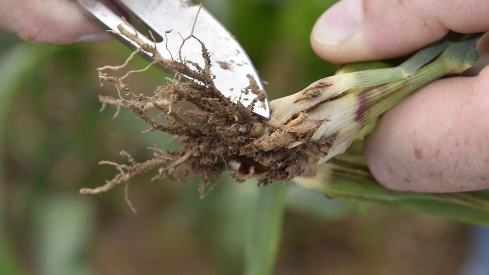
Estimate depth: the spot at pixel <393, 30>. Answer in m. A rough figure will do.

0.17 metres

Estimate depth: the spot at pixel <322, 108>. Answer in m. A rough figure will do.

0.16 metres

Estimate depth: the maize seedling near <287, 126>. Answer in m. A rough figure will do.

0.16 metres

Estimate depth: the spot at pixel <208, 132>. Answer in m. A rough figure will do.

0.16 metres

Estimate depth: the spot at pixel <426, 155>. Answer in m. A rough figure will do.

0.17 metres

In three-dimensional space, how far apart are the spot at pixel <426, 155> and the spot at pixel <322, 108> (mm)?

31 millimetres

